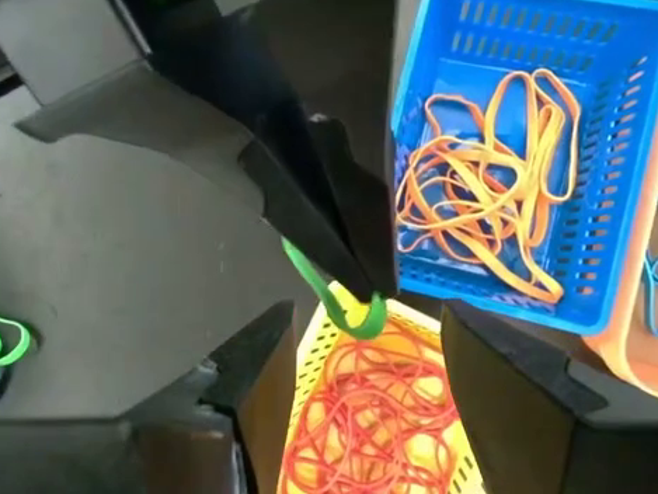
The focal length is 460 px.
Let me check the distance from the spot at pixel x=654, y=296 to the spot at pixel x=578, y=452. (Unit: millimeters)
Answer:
231 millimeters
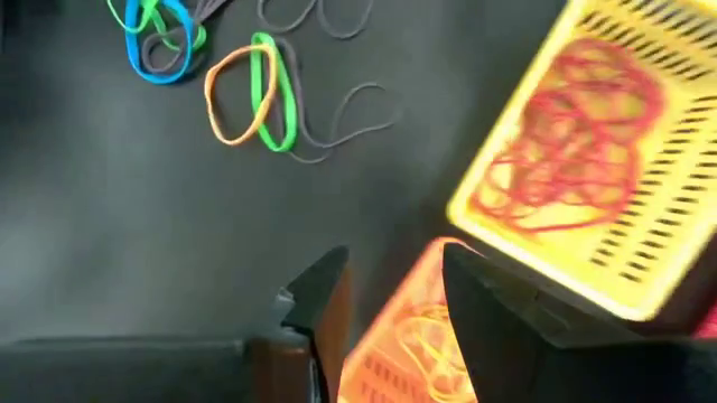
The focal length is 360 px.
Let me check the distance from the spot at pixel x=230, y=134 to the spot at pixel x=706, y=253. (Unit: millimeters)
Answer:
324 millimeters
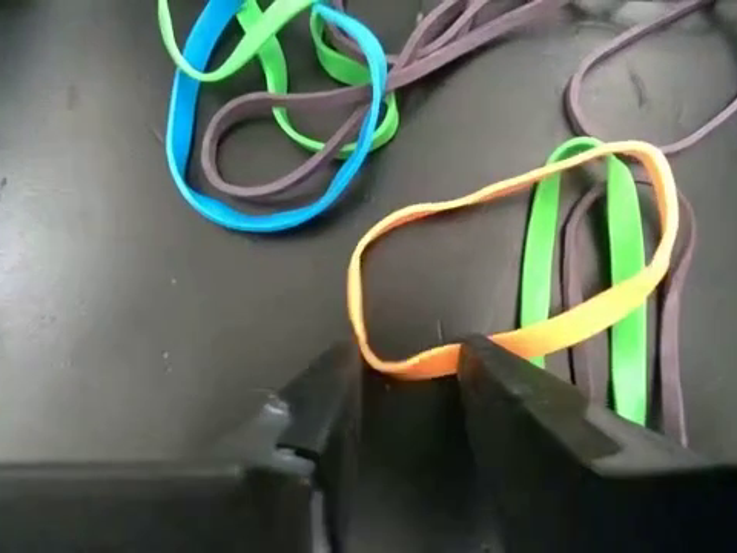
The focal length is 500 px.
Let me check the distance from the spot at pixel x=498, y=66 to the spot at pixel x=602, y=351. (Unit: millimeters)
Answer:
70 millimeters
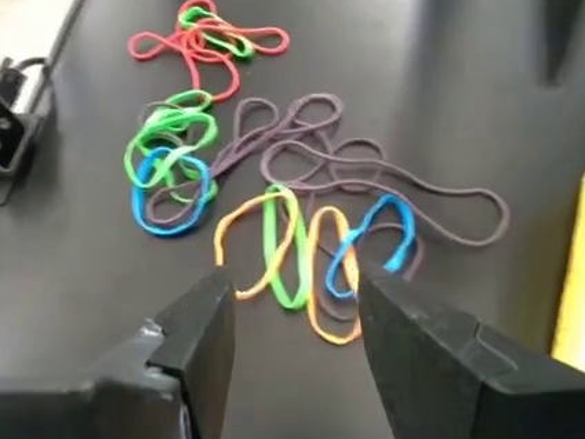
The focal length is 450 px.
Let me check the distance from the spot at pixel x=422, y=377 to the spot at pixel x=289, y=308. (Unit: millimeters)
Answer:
185 millimeters
